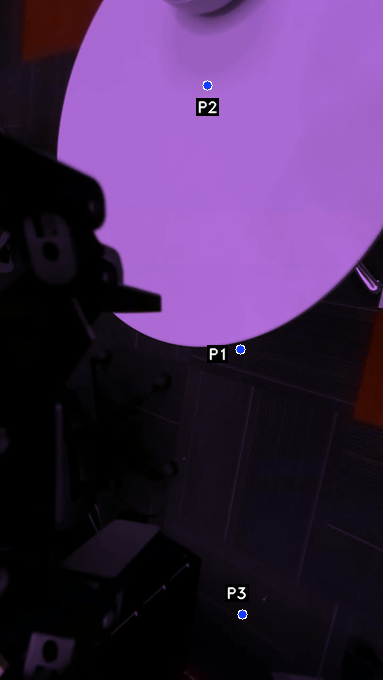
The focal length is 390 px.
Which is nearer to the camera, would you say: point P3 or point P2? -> Point P2.
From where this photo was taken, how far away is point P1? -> 144.5 cm.
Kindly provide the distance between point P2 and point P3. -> 175.5 cm.
